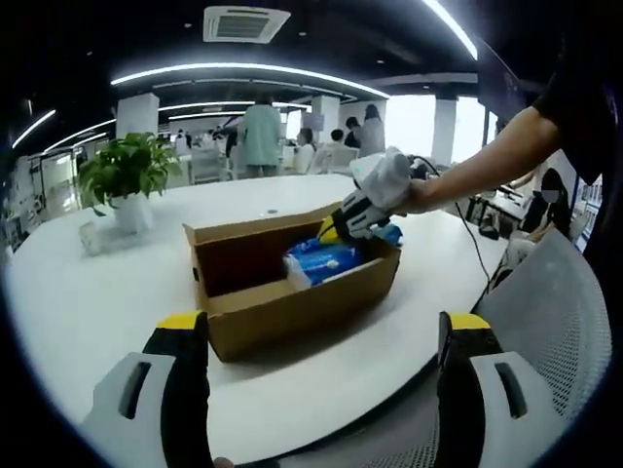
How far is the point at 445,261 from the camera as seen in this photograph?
43.9 centimetres

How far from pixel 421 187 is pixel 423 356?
243 millimetres

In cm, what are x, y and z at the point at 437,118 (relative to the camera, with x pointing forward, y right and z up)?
(404.2, 292.0, 268.8)

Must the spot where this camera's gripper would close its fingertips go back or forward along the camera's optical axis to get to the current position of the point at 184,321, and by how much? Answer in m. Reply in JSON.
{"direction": "back", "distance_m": 0.045}

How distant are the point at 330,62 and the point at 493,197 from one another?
177.60 inches

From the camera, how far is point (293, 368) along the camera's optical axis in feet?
0.672

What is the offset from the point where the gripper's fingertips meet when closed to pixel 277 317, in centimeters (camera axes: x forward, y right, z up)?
(8.9, -4.6, -5.2)

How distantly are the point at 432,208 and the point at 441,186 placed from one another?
0.121ft

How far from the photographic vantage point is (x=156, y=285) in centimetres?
28.9

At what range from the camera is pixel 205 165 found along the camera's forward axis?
112.71 inches

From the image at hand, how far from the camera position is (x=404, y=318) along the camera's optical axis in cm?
28.5

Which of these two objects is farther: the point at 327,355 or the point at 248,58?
the point at 248,58

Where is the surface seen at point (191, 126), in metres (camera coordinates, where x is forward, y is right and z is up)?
(5.036, -4.109, 3.164)

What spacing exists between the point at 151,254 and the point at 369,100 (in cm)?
683.0

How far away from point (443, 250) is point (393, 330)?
33.5 centimetres

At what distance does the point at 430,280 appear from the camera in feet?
1.229

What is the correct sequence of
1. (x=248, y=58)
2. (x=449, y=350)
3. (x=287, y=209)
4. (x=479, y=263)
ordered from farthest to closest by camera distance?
(x=248, y=58), (x=287, y=209), (x=479, y=263), (x=449, y=350)

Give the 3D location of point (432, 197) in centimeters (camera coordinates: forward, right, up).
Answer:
(26.9, 16.4, 4.2)

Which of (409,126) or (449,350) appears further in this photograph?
(409,126)

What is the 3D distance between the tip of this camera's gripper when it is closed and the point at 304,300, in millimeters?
107

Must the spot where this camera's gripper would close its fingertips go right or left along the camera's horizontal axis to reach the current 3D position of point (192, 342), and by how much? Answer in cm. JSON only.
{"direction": "left", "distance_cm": 5.4}

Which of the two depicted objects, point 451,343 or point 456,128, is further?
point 456,128

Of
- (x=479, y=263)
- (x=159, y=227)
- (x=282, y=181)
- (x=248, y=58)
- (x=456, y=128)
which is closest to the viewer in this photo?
(x=479, y=263)

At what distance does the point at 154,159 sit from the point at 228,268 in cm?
45.9

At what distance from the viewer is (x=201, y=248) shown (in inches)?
11.06

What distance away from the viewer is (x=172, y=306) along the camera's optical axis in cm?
25.6

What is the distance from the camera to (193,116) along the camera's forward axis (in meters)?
4.931
